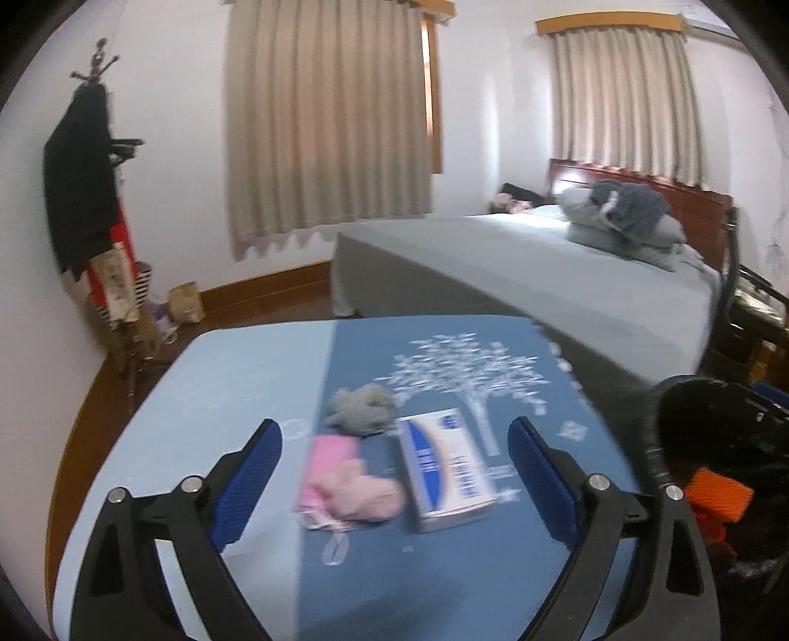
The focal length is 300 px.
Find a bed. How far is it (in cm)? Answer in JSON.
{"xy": [567, 276], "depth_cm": 82.7}
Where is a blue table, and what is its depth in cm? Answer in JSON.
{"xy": [237, 394], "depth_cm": 33.5}
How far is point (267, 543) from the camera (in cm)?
17.8
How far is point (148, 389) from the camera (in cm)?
107.8
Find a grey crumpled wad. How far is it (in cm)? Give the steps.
Location: (360, 409)
Endpoints: (357, 388), (364, 436)
Span in pixels = √((364 - 357)² + (436 - 388)²) = 49 px
Actual span ≈ 4.6 cm
Depth = focal length · actual span / span in pixels = 300 · 4.6 / 49 = 28.2 cm
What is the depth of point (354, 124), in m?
1.727
